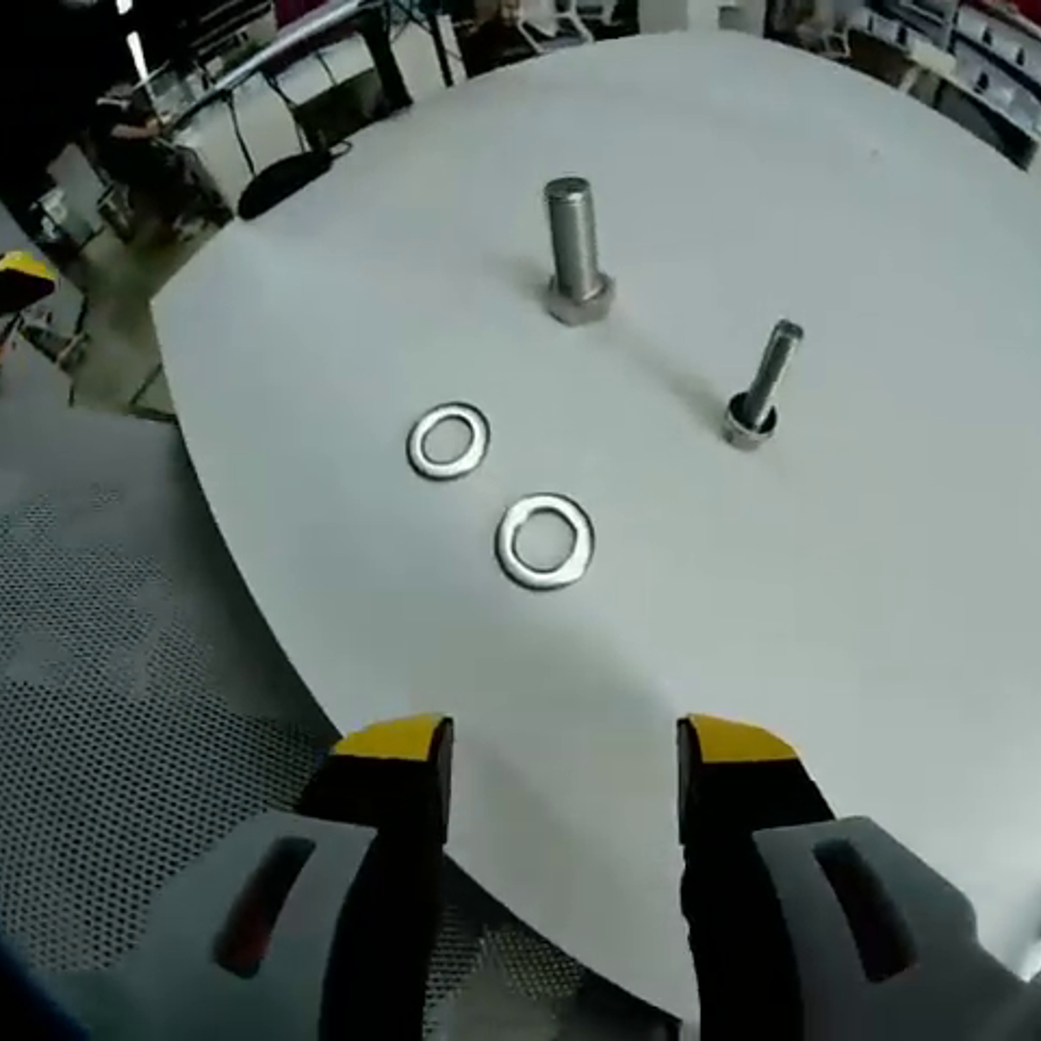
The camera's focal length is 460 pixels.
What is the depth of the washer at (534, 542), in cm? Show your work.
True size: about 3.4 cm
Endpoints: (497, 542), (593, 542)
Size in the image = 593 - 497 = 96 px
Depth = focal length * true size / size in the image = 460 * 3.4 / 96 = 16.3 cm
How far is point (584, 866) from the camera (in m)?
0.125
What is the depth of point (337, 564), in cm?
17.5
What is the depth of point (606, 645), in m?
0.151
